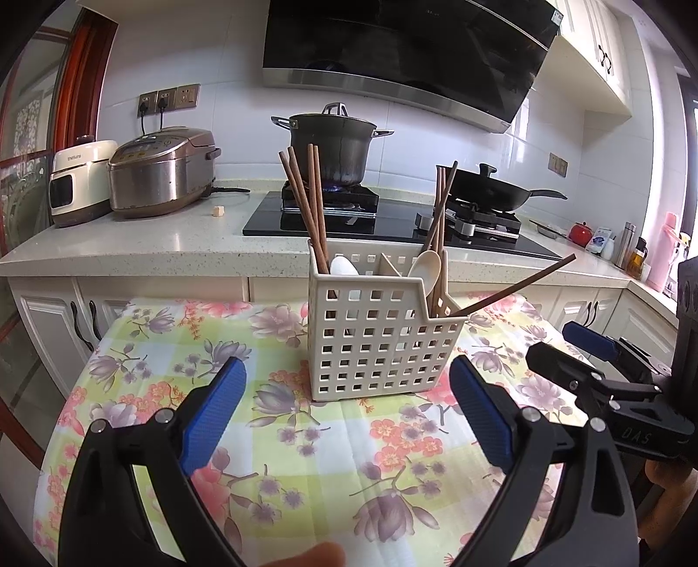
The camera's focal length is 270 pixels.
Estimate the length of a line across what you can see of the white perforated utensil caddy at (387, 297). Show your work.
Physical size ~ 16.2 cm
Edges: (386, 394), (388, 242)
Size in the image = sqrt((388 - 386)**2 + (394 - 242)**2) = 152 px
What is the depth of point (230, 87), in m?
0.663
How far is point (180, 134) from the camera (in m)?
0.464
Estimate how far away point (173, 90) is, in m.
0.604
